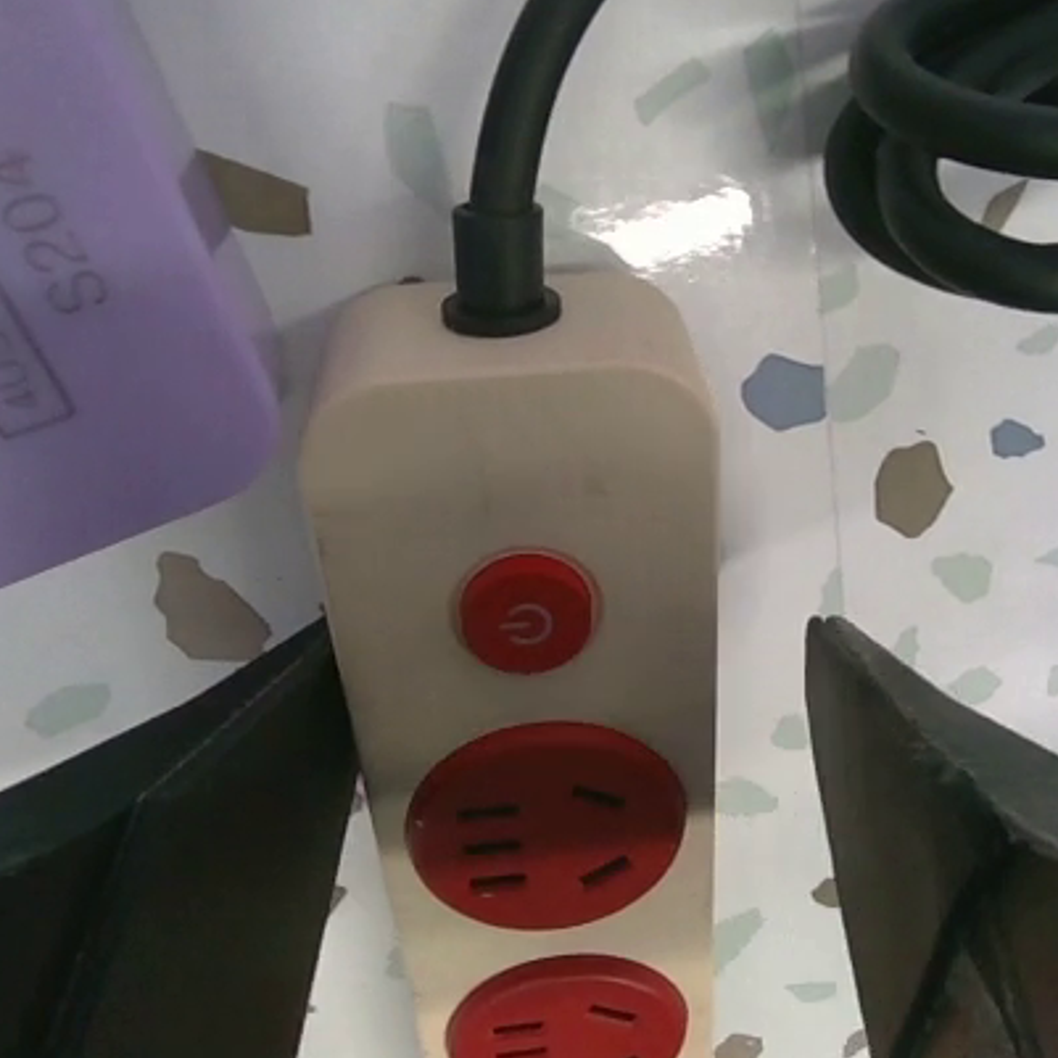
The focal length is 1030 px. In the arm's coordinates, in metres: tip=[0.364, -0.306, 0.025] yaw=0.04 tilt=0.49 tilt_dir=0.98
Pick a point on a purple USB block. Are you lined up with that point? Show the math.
Purple USB block: at (30, 346)
Going straight down, the gripper lands at: (585, 632)
Error right in the image ~ -0.056 m
Error up in the image ~ 0.055 m
Image right, in the arm's axes = (cos(yaw), sin(yaw)) = (cos(0.04), sin(0.04)) = (0.999, 0.040)
Image up, in the arm's axes = (-sin(yaw), cos(yaw)) = (-0.040, 0.999)
Move = error right * image right + error up * image up = -0.056 * (0.999, 0.040) + 0.055 * (-0.040, 0.999) = (-0.058, 0.053) m
New position = tip + move = (0.364, -0.306) + (-0.058, 0.053) = (0.306, -0.253) m
Length of the move = sqrt((-0.058)**2 + 0.053**2) = 0.079 m
Lined up (within 0.02 m)? 0.079 >= 0.02, so no
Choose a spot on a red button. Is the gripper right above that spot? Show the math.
Red button: at (529, 605)
Going straight down, the gripper lands at: (585, 632)
Error right in the image ~ -0.013 m
Error up in the image ~ 0.025 m
Image right, in the arm's axes = (cos(yaw), sin(yaw)) = (cos(0.04), sin(0.04)) = (0.999, 0.040)
Image up, in the arm's axes = (-sin(yaw), cos(yaw)) = (-0.040, 0.999)
Move = error right * image right + error up * image up = -0.013 * (0.999, 0.040) + 0.025 * (-0.040, 0.999) = (-0.014, 0.024) m
New position = tip + move = (0.364, -0.306) + (-0.014, 0.024) = (0.350, -0.282) m
Length of the move = sqrt((-0.014)**2 + 0.024**2) = 0.028 m
Lined up (within 0.02 m)? 0.028 >= 0.02, so no
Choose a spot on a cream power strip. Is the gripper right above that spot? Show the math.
Cream power strip: at (510, 494)
Going straight down, the gripper lands at: (585, 632)
Error right in the image ~ -0.015 m
Error up in the image ~ 0.037 m
Image right, in the arm's axes = (cos(yaw), sin(yaw)) = (cos(0.04), sin(0.04)) = (0.999, 0.040)
Image up, in the arm's axes = (-sin(yaw), cos(yaw)) = (-0.040, 0.999)
Move = error right * image right + error up * image up = -0.015 * (0.999, 0.040) + 0.037 * (-0.040, 0.999) = (-0.016, 0.036) m
New position = tip + move = (0.364, -0.306) + (-0.016, 0.036) = (0.348, -0.270) m
Length of the move = sqrt((-0.016)**2 + 0.036**2) = 0.039 m
Lined up (within 0.02 m)? 0.039 >= 0.02, so no
